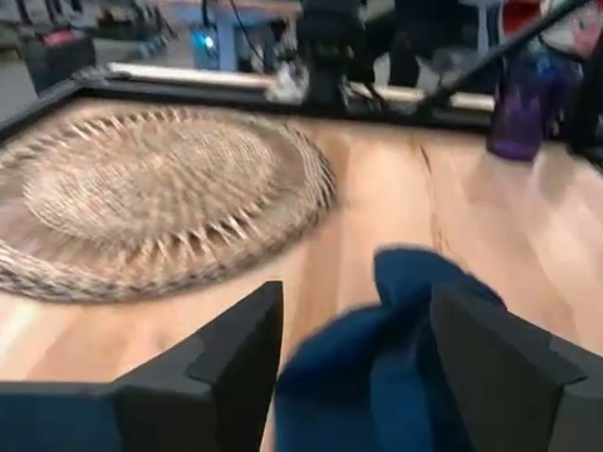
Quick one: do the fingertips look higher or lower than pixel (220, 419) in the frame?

higher

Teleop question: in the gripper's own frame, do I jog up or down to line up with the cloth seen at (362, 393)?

down

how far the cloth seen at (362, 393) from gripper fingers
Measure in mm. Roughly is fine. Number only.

137

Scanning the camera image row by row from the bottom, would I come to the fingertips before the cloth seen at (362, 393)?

no

